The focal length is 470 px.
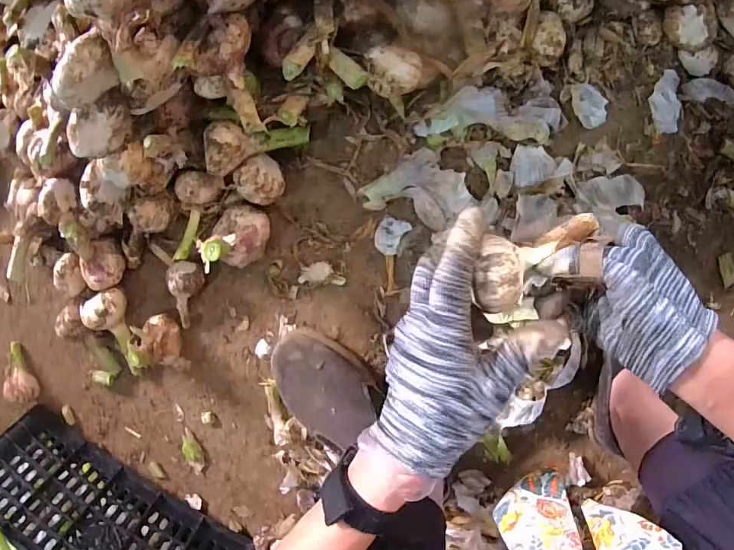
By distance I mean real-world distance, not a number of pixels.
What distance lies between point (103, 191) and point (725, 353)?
0.498 metres

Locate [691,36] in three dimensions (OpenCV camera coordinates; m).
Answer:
(0.278, -0.238, 0.315)

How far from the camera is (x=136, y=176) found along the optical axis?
14.56 inches

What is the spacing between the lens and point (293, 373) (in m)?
0.463

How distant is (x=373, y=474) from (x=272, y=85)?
1.101 ft

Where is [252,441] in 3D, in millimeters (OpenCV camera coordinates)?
(-148, 198, 540)

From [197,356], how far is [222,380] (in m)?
0.042

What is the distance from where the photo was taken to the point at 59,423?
0.574 meters

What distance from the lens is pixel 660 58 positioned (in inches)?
14.74

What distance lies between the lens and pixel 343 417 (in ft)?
1.495

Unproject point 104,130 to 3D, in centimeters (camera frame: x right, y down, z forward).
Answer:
(-21.2, -11.8, 31.6)

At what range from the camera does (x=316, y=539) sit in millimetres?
274

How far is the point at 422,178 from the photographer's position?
43.5cm

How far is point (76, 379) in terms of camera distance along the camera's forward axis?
0.570m

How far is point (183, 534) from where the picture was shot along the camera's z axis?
1.739ft
